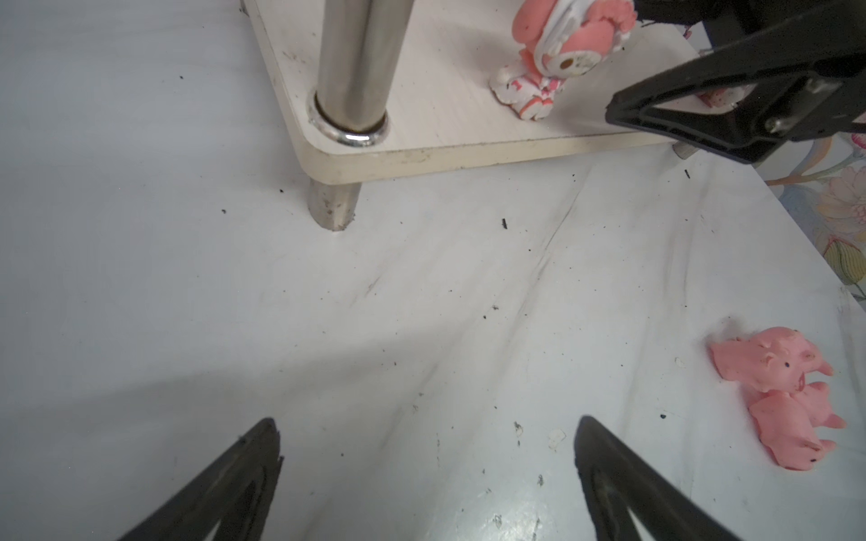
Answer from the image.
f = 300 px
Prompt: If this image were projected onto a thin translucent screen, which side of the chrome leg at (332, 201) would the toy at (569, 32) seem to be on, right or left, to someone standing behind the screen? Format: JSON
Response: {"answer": "left"}

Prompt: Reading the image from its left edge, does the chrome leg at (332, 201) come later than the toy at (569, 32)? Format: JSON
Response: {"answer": "no"}

